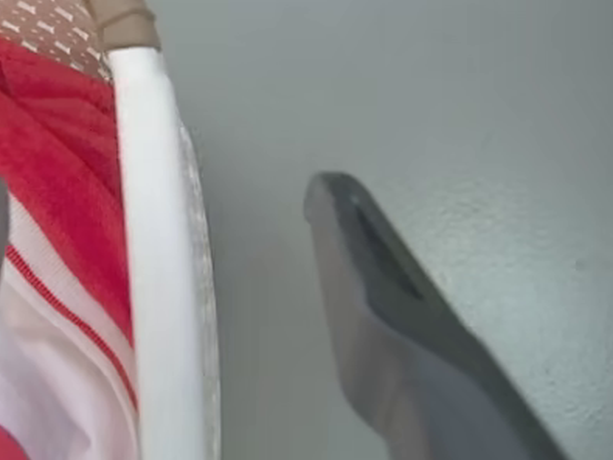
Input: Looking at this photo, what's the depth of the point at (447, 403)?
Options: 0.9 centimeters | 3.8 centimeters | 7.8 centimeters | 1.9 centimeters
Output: 7.8 centimeters
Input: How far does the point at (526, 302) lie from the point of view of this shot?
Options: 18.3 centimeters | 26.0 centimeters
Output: 26.0 centimeters
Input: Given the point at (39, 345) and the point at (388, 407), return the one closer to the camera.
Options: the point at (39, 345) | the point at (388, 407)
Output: the point at (388, 407)
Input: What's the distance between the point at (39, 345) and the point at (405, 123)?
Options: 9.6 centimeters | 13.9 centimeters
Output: 13.9 centimeters
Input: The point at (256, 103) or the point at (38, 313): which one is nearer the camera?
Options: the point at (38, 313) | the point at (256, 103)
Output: the point at (38, 313)
